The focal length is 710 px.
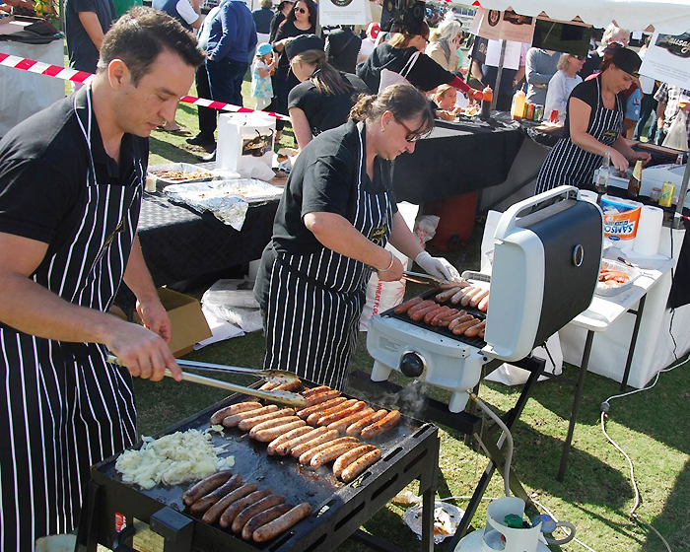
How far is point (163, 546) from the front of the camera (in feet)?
6.17

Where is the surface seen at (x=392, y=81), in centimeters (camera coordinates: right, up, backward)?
(42, 171, -624)

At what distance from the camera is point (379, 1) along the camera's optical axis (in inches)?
442

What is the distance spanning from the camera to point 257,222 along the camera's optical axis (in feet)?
15.3

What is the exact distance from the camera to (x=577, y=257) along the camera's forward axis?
274cm

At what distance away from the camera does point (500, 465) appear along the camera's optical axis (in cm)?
318

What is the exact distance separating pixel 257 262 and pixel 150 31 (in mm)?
3897

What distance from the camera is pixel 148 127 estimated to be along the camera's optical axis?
2.04m

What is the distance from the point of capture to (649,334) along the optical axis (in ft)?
16.3

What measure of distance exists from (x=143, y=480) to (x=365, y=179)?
5.13ft

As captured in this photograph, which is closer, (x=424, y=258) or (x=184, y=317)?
(x=424, y=258)

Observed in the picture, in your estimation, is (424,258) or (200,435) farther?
(424,258)

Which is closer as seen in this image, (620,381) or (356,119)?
(356,119)

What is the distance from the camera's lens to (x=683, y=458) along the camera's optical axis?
423 cm

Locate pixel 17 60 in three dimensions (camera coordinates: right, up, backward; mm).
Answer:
(-3277, 2153, -7125)

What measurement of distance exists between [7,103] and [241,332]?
15.3 ft

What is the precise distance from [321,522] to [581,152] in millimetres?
4617

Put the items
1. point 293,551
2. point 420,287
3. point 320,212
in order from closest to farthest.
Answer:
1. point 293,551
2. point 320,212
3. point 420,287

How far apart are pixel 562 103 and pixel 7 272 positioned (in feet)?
30.4

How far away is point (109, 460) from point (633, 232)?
3.74 metres

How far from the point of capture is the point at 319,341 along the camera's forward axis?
10.7 feet

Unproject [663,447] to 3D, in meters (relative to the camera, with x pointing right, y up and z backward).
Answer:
(1.94, -1.04, -4.34)

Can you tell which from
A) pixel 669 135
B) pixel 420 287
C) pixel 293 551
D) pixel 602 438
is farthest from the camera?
pixel 669 135
